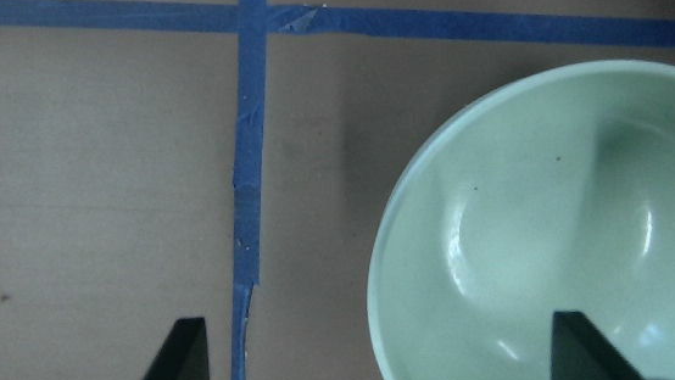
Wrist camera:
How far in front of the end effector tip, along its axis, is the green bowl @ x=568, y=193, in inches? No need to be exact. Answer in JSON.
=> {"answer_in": 2}
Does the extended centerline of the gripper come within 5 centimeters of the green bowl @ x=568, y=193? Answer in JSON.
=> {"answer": false}
